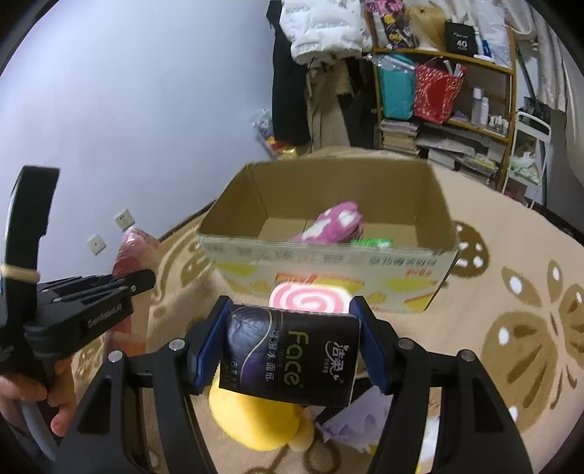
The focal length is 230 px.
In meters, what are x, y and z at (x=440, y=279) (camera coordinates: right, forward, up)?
(0.133, 0.167, -0.034)

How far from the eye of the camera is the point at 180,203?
3.589ft

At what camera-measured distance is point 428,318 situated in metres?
0.21

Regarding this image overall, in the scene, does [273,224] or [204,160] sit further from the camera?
[204,160]

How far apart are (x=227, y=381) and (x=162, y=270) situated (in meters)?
0.34

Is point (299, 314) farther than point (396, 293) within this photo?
No

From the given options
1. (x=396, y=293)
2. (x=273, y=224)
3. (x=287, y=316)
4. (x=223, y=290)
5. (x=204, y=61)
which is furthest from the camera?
(x=204, y=61)

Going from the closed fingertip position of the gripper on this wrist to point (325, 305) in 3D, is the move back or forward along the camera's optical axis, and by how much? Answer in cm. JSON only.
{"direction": "forward", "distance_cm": 7.0}

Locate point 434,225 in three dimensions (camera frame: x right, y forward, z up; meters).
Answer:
(0.153, 0.207, 0.018)

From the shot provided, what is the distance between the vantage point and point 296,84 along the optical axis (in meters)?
0.88

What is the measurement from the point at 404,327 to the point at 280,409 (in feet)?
0.51

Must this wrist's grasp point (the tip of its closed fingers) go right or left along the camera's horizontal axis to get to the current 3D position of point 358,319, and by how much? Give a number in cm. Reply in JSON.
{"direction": "right", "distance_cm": 2.8}

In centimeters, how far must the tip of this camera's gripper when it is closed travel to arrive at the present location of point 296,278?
8.8

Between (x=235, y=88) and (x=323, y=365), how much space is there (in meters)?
1.28

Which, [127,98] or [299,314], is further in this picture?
[127,98]

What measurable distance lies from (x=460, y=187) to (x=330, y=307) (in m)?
0.39

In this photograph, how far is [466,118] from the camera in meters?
0.70

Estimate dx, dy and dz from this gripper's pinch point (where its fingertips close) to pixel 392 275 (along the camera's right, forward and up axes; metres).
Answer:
(0.086, 0.049, 0.007)

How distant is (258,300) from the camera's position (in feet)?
0.90

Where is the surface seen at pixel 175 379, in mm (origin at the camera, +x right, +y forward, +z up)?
(-38, 56, -44)

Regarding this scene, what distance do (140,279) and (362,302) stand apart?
17.8 cm

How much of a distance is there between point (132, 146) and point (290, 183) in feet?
3.13

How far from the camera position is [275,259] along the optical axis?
200 mm

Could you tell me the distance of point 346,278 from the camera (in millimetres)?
197

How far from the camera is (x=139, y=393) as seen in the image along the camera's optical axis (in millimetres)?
58

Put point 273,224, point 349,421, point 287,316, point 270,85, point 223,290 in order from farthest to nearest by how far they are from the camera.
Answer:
1. point 270,85
2. point 273,224
3. point 223,290
4. point 349,421
5. point 287,316

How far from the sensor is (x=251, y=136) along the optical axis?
118.1cm
